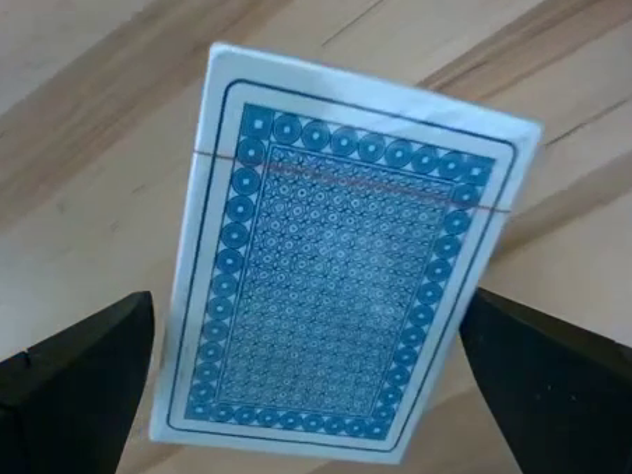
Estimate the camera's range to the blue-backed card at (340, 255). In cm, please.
9.6 cm.
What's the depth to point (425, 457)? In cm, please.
15.0 cm.
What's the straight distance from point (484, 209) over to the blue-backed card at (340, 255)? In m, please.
0.031 m.
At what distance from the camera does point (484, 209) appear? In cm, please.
9.8 cm.
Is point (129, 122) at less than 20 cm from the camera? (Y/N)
Y.
